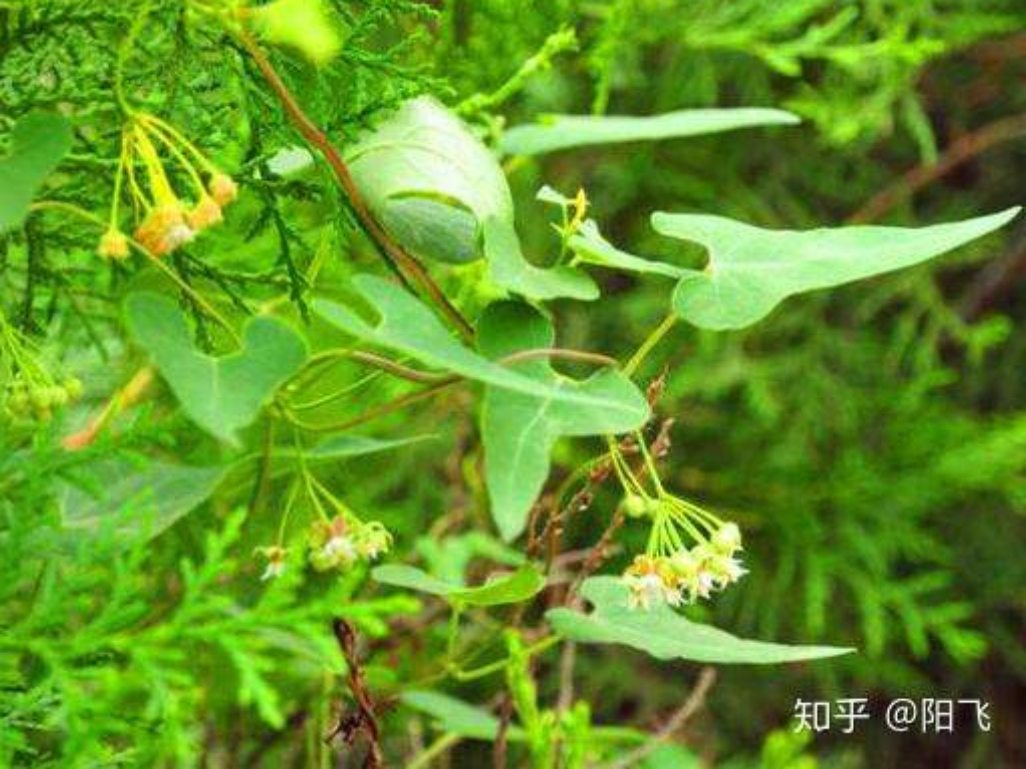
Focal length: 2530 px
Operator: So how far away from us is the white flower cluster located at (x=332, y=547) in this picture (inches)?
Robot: 18
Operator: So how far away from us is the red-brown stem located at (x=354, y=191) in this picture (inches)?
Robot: 18
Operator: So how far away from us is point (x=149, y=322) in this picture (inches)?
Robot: 16
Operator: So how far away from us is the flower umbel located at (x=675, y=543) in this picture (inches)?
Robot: 18
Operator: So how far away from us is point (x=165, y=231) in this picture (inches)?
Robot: 16
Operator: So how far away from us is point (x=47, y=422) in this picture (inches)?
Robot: 17
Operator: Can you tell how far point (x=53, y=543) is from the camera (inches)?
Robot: 17
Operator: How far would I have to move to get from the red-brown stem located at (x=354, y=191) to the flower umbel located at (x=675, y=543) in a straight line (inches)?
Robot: 3
